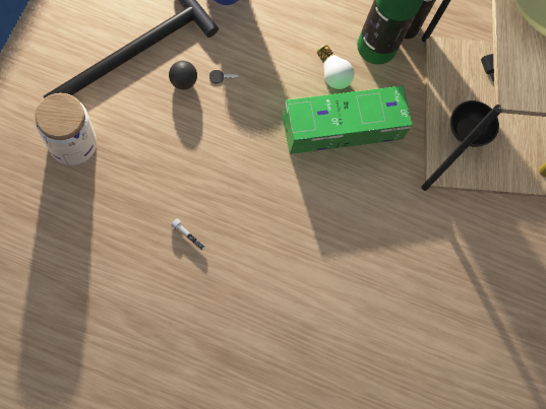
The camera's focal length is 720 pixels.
What's farther from the viewpoint: the hammer at (143, 42) or pixel (54, 128)?
=> The hammer at (143, 42)
What's the range from the camera to the bottle at (396, 5)?
=> 1.18 m
If I drew a straight line from the bottle at (396, 5) to pixel (427, 178), how long would it be?
=> 0.30 m
Camera distance of pixel (101, 40)?
=> 1.32 m
What distance is pixel (448, 82) from the camera at?
=> 1.35 m
